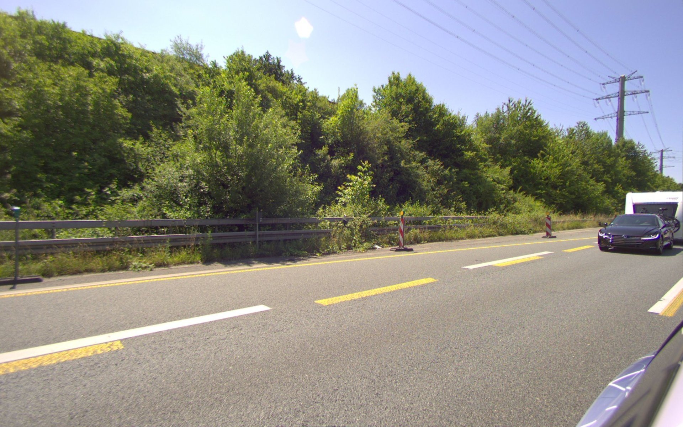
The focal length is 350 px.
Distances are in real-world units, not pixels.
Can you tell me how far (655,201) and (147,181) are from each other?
74.0ft

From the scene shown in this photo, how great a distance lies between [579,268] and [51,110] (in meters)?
16.0

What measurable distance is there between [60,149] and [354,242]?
1035cm

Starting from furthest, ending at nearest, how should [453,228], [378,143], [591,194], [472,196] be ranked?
[591,194] → [472,196] → [378,143] → [453,228]

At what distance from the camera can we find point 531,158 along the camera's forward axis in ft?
143

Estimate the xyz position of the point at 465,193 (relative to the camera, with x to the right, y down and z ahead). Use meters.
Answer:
(9.74, -1.17, 26.66)

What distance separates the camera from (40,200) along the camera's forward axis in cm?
942

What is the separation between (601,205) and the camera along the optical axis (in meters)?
44.7

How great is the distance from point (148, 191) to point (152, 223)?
2235 millimetres

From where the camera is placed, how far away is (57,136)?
11.4 metres

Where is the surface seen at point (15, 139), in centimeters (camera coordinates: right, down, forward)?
(-922, -192, 1013)

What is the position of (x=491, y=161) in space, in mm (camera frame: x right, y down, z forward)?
(15204, -4509, 34815)

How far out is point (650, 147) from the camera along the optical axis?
73.4m

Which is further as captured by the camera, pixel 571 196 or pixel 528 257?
pixel 571 196

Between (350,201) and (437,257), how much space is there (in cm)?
595

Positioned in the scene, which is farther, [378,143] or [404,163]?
[404,163]

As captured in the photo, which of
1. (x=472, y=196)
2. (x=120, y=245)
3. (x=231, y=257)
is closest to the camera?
(x=120, y=245)

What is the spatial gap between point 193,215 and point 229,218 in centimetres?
114

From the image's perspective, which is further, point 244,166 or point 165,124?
point 165,124

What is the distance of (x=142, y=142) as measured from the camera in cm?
1280

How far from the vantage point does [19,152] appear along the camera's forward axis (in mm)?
10156

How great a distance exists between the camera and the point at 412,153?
1048 inches

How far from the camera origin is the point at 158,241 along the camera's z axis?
9.71 metres
